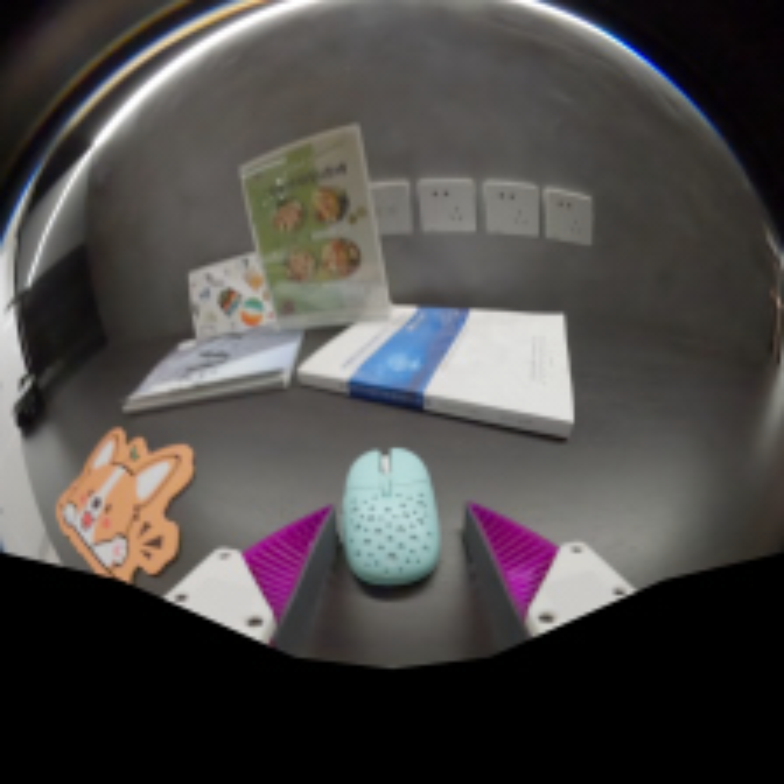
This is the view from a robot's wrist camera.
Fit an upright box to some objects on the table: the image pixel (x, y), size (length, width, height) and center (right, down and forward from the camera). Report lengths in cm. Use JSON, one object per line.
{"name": "mint green computer mouse", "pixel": [390, 530], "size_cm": [8.9, 5.6, 3.8], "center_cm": [-0.1, 7.9, 18.0]}

